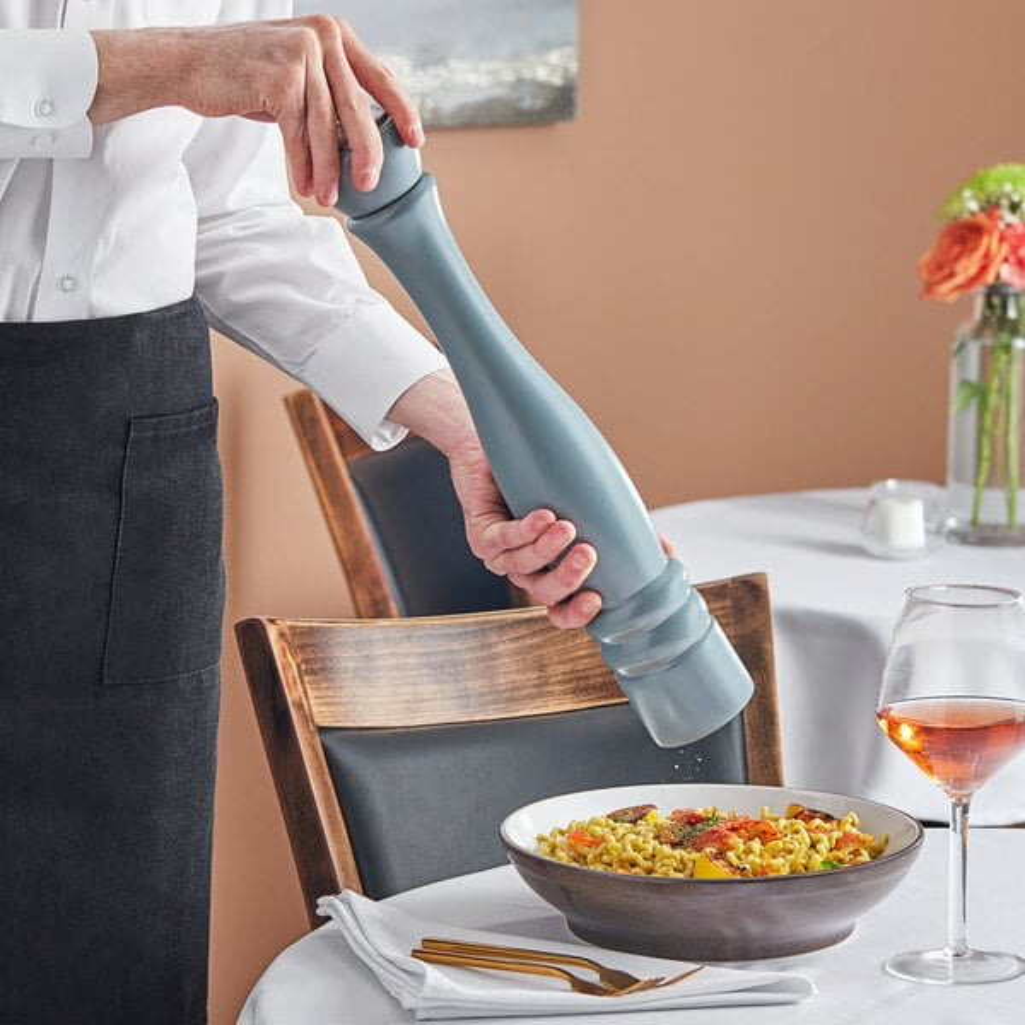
Report the point-to-point distance between the gray chair cushion at (x=491, y=779) and the pepper mill at (x=552, y=463). [m] Answer in a sentence. Answer: distance from the gray chair cushion at (x=491, y=779) to the pepper mill at (x=552, y=463) is roughly 0.47m
Would a 0.1m slot accommodate the pepper mill at (x=552, y=463) widthwise? True or false? Answer: true
What distance is there between the bowl of pasta at (x=711, y=866) and the white napkin at (x=520, y=989) in m? Answer in a sentence. Answer: The actual distance between the bowl of pasta at (x=711, y=866) and the white napkin at (x=520, y=989) is close to 0.15m.
Out of the gray chair cushion at (x=491, y=779) and the pasta dish, which is closer in? Answer in a sentence. Answer: Of the gray chair cushion at (x=491, y=779) and the pasta dish, the one in front from the camera's view is the pasta dish.
